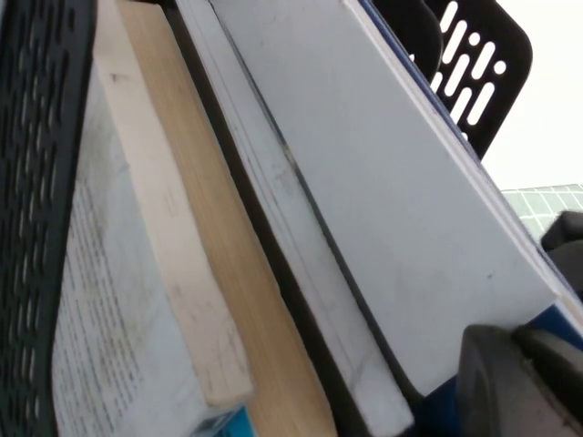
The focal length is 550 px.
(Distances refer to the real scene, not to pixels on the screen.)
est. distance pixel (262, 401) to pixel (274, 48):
4 in
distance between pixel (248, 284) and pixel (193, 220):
1 in
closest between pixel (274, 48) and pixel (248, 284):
pixel (248, 284)
